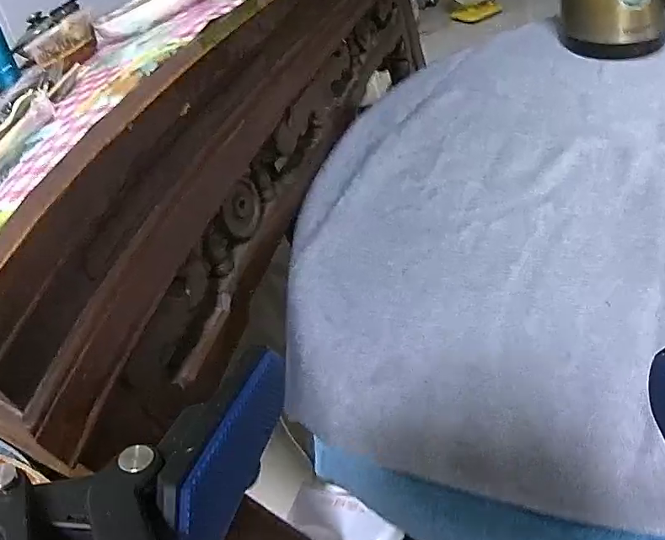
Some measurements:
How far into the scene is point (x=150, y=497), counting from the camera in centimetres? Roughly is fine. approximately 8 centimetres
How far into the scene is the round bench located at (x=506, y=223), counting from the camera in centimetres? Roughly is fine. approximately 42 centimetres
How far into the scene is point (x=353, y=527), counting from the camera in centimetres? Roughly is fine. approximately 66 centimetres
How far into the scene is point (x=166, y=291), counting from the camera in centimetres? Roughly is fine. approximately 38 centimetres
